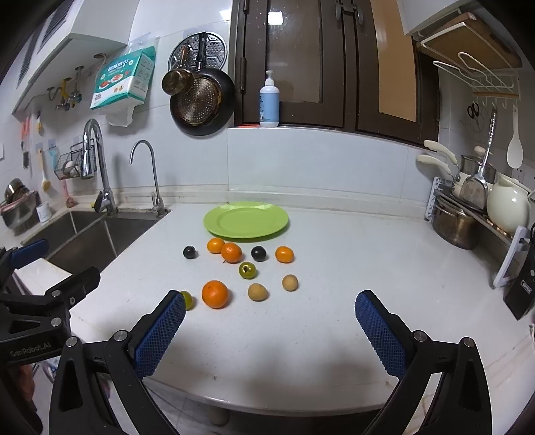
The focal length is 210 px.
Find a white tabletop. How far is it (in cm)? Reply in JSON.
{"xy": [334, 268], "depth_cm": 37.4}
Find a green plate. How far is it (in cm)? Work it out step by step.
Location: (246, 220)
Edge pixels: (203, 221), (288, 221)
Apparent size = 288 - 203 = 85 px
Physical size: about 21.5 cm
Depth = focal length * physical size / apparent size = 210 * 21.5 / 85 = 53.1 cm
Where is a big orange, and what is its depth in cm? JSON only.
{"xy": [215, 294], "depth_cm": 27.0}
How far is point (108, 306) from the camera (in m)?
0.249
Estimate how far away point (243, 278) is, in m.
0.345
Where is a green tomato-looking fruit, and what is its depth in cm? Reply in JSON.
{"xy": [247, 269], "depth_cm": 33.6}
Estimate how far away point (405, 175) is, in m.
0.562
